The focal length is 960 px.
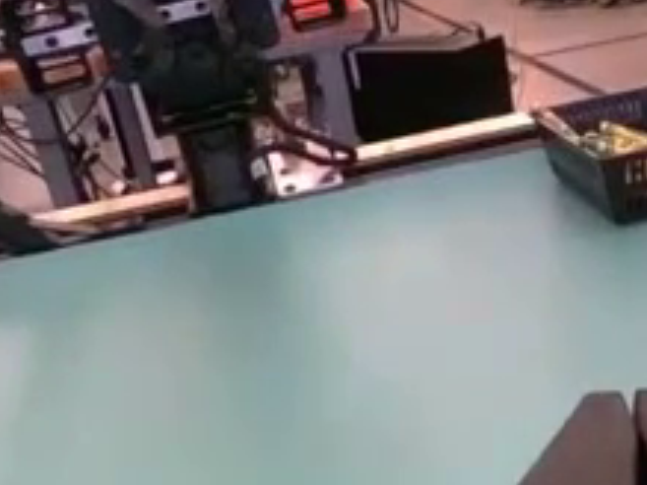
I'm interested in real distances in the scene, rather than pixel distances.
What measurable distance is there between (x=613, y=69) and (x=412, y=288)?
11.835ft

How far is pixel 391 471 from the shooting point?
410mm

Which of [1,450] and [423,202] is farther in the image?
[423,202]

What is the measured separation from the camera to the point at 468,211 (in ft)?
2.287

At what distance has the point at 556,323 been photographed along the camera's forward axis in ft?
1.640

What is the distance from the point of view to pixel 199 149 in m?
0.748

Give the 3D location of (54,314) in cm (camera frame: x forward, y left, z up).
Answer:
(67.9, 17.0, -4.9)

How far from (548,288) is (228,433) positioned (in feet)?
0.643

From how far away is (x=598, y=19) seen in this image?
491.1 cm

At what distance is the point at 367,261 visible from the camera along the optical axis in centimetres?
64.5

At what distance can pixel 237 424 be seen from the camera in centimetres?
48.2

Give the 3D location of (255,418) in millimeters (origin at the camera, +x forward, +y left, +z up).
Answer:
(481, 31, -86)

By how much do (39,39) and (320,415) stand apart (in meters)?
0.271

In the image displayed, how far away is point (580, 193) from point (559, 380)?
25.3cm

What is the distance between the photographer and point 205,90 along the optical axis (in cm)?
71.7

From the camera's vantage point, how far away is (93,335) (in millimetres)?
627

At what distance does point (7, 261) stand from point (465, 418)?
48.4 centimetres

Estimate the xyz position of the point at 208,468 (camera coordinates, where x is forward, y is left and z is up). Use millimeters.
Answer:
(447, 49, -102)

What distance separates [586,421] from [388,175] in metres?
0.723
